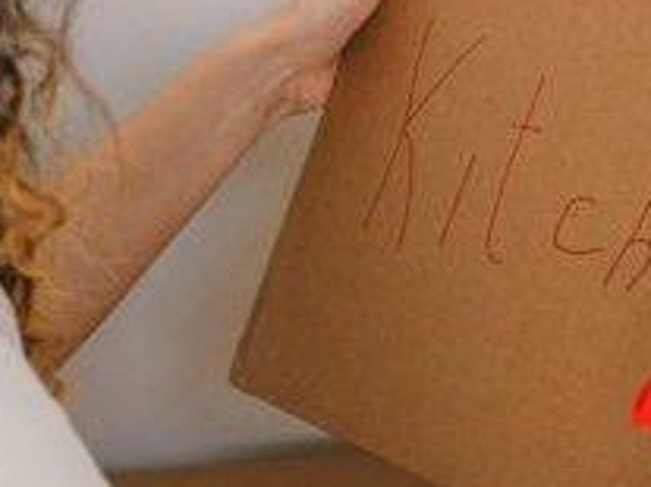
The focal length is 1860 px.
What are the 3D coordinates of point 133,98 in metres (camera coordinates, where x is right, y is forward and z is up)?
(-0.11, 1.04, 0.08)

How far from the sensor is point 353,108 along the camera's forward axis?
2.78 feet

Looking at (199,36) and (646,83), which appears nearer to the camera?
(646,83)

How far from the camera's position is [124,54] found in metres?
1.03

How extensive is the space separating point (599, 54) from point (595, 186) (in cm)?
5

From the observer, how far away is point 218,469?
1.11 m

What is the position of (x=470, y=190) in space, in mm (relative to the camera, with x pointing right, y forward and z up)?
(60, 786, 23)

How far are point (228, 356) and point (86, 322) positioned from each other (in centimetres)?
21

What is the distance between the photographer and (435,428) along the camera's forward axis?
0.80m

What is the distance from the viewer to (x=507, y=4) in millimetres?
781

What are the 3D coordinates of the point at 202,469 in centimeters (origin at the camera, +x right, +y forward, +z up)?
(-7, 111, -13)

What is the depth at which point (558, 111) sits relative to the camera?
2.49 ft

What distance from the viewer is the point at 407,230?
0.81 m

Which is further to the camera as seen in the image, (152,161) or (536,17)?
(152,161)

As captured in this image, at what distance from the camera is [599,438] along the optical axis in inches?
29.6

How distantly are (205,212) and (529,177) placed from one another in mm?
353

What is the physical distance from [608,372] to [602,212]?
6 centimetres

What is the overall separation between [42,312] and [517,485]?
0.26m

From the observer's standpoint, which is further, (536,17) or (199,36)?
(199,36)

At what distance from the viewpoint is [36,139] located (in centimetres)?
103

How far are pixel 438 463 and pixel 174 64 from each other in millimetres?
332
